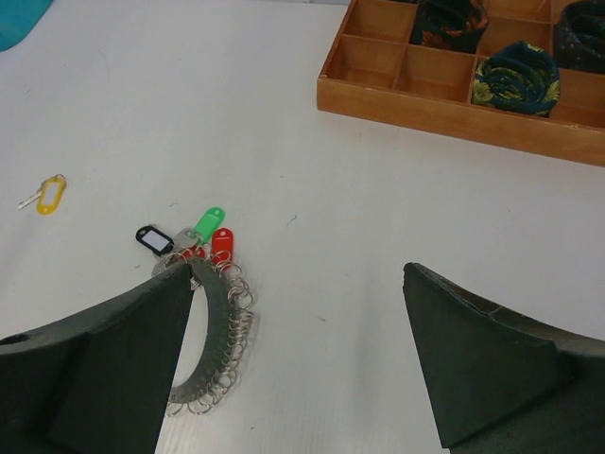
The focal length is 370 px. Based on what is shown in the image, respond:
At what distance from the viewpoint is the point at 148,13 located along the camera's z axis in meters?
0.584

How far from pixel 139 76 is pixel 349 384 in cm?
48.4

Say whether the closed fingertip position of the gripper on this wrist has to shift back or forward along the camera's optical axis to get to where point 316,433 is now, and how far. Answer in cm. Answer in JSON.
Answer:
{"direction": "forward", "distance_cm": 15.4}

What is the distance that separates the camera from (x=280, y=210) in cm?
40.4

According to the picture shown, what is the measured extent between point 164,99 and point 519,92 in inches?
17.20

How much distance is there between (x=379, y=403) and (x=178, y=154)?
349 millimetres

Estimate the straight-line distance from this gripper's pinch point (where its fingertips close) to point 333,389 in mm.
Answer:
211

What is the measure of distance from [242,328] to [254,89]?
1.040 ft

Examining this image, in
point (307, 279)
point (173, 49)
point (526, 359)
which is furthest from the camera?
point (173, 49)

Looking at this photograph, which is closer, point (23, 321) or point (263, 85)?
point (23, 321)

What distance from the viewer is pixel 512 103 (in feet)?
1.283

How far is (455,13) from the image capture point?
0.445m

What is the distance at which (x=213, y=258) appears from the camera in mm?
376

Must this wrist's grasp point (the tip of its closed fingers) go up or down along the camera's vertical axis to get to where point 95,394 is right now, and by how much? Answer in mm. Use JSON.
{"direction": "down", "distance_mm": 19}

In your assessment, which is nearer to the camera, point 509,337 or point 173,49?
point 509,337

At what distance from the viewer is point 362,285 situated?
1.184 ft

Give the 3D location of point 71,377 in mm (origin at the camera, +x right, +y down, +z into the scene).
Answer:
(-44, 29, 70)

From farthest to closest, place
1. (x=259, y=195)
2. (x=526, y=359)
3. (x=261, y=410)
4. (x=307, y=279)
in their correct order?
(x=259, y=195) > (x=307, y=279) > (x=261, y=410) > (x=526, y=359)

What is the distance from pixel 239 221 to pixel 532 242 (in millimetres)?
305

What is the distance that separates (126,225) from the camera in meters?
0.403

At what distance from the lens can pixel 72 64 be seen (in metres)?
0.534

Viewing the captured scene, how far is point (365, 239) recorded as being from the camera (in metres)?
0.384

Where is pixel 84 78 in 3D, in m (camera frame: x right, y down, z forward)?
(-0.310, -0.214, 0.520)

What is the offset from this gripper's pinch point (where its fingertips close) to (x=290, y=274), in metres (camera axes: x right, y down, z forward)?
(-0.010, 0.030, 0.220)

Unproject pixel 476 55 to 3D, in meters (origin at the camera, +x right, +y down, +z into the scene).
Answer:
(0.206, -0.204, 0.431)

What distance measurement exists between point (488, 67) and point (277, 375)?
1.322ft

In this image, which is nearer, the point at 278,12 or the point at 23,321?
the point at 23,321
